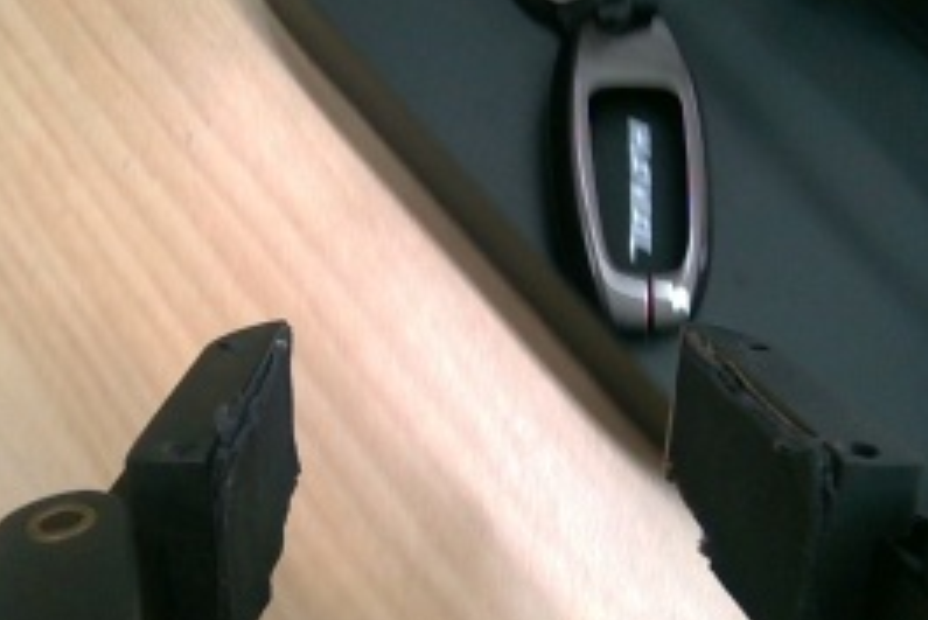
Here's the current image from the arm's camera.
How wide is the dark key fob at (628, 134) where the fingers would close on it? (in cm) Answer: About 3.9 cm across.
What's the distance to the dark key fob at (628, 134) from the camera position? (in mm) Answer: Around 201 mm.
